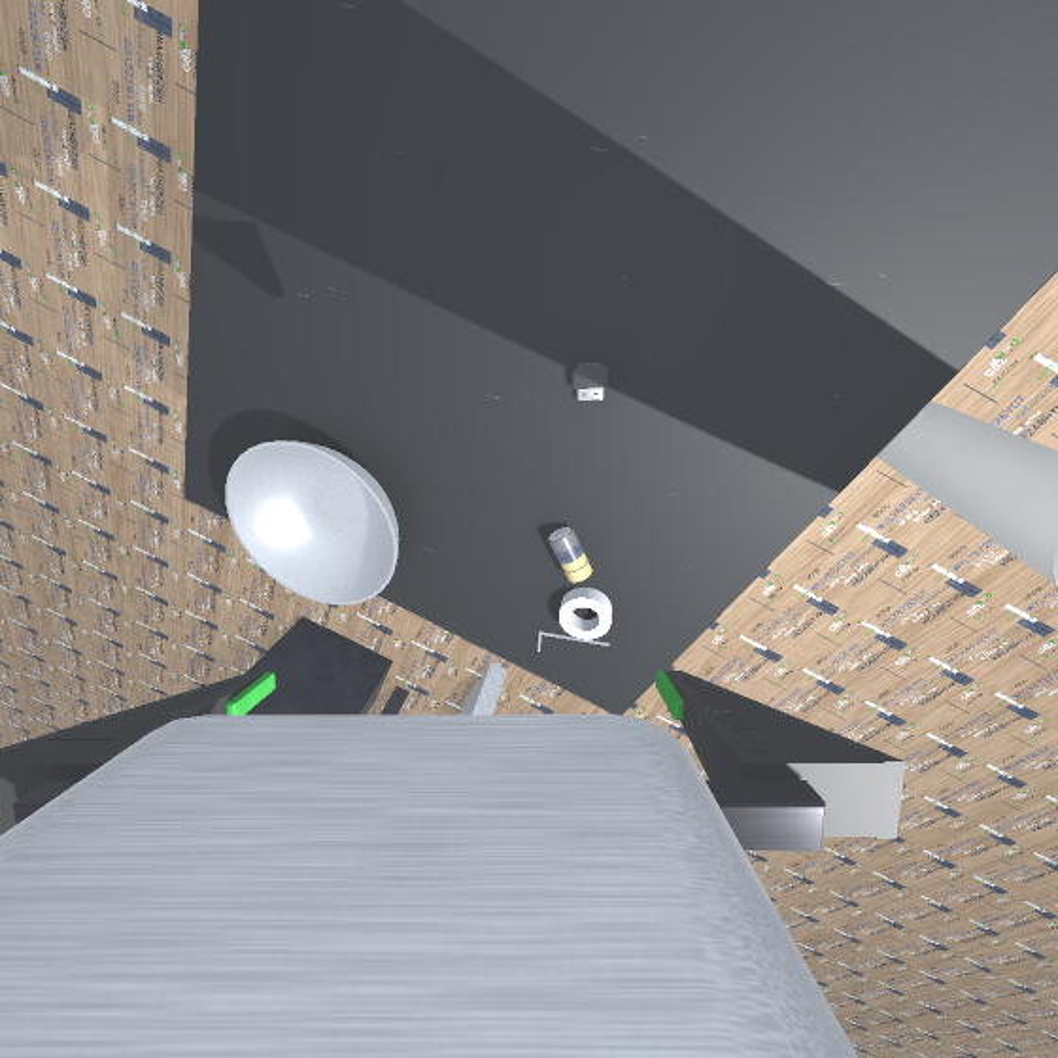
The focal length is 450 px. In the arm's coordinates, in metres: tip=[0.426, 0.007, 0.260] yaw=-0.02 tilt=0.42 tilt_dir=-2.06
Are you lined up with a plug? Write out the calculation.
Plug: at (590, 380)
Where the gripper would land: (580, 405)
Error right in the picture: about 0.009 m
Error up in the picture: about 0.022 m
Picture right, in the arm's axes = (cos(yaw), sin(yaw)) = (cos(-0.02), sin(-0.02)) = (1.000, -0.020)
Picture up, in the arm's axes = (-sin(yaw), cos(yaw)) = (0.020, 1.000)
Move = error right * picture right + error up * picture up = 0.009 * (1.000, -0.020) + 0.022 * (0.020, 1.000) = (0.009, 0.022) m
Goal = tip + move = (0.426, 0.007) + (0.009, 0.022) = (0.435, 0.029) m
Distance to move = sqrt(0.009^2 + 0.022^2) = 0.024 m
Lined up (within 0.02 m)? 0.024 >= 0.02, so no
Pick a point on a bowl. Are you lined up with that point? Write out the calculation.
Bowl: at (312, 520)
Where the gripper would land: (580, 405)
Error right in the picture: about -0.290 m
Error up in the picture: about -0.136 m
Picture right, in the arm's axes = (cos(yaw), sin(yaw)) = (cos(-0.02), sin(-0.02)) = (1.000, -0.020)
Picture up, in the arm's axes = (-sin(yaw), cos(yaw)) = (0.020, 1.000)
Move = error right * picture right + error up * picture up = -0.290 * (1.000, -0.020) + (-0.136) * (0.020, 1.000) = (-0.293, -0.130) m
Goal = tip + move = (0.426, 0.007) + (-0.293, -0.130) = (0.133, -0.123) m
Distance to move = sqrt((-0.293)^2 + (-0.130)^2) = 0.321 m
Lined up (within 0.02 m)? 0.321 >= 0.02, so no
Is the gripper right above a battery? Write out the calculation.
Battery: at (569, 554)
Where the gripper would land: (580, 405)
Error right in the picture: about -0.002 m
Error up in the picture: about -0.135 m
Picture right, in the arm's axes = (cos(yaw), sin(yaw)) = (cos(-0.02), sin(-0.02)) = (1.000, -0.020)
Picture up, in the arm's axes = (-sin(yaw), cos(yaw)) = (0.020, 1.000)
Move = error right * picture right + error up * picture up = -0.002 * (1.000, -0.020) + (-0.135) * (0.020, 1.000) = (-0.005, -0.135) m
Goal = tip + move = (0.426, 0.007) + (-0.005, -0.135) = (0.421, -0.128) m
Distance to move = sqrt((-0.005)^2 + (-0.135)^2) = 0.135 m
Lined up (within 0.02 m)? 0.135 >= 0.02, so no
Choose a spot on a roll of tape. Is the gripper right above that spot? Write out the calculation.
Roll of tape: at (580, 624)
Where the gripper would land: (580, 405)
Error right in the picture: about 0.012 m
Error up in the picture: about -0.233 m
Picture right, in the arm's axes = (cos(yaw), sin(yaw)) = (cos(-0.02), sin(-0.02)) = (1.000, -0.020)
Picture up, in the arm's axes = (-sin(yaw), cos(yaw)) = (0.020, 1.000)
Move = error right * picture right + error up * picture up = 0.012 * (1.000, -0.020) + (-0.233) * (0.020, 1.000) = (0.007, -0.233) m
Goal = tip + move = (0.426, 0.007) + (0.007, -0.233) = (0.433, -0.226) m
Distance to move = sqrt(0.007^2 + (-0.233)^2) = 0.233 m
Lined up (within 0.02 m)? 0.233 >= 0.02, so no
